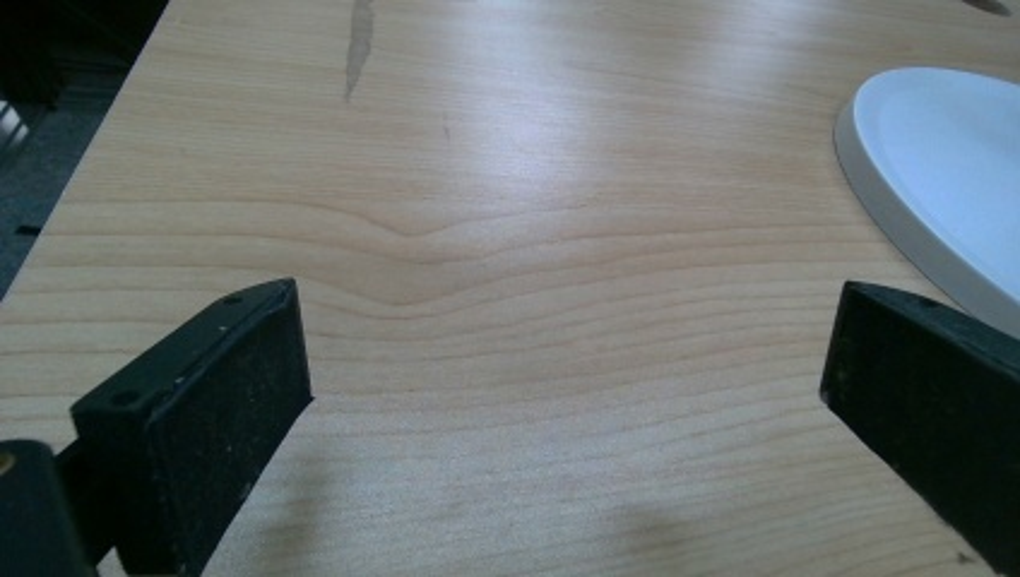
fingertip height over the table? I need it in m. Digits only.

0.027

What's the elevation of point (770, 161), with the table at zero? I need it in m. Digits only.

0.000

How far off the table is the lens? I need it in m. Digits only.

0.112

